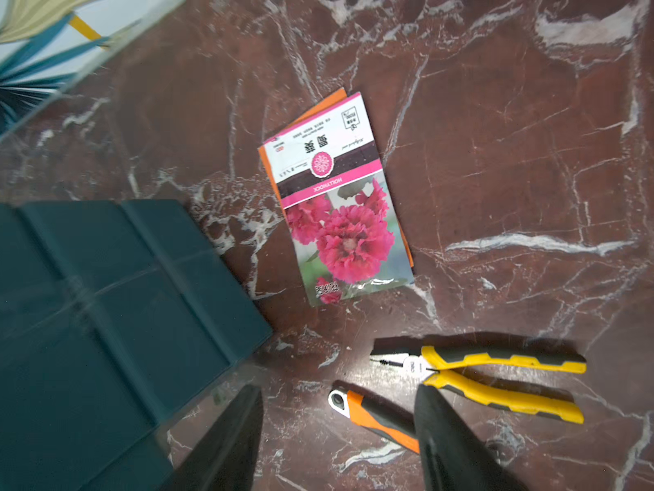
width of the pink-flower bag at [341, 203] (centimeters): 11.3
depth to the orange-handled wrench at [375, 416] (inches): 11.3
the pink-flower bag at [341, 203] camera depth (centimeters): 28.3
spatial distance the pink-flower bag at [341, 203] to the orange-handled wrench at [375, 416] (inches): 8.3
